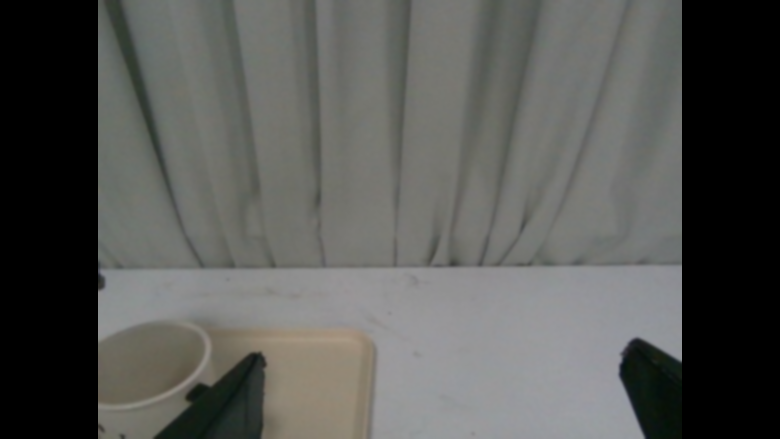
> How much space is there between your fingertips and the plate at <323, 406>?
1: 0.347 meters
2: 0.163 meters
1: 0.347 meters
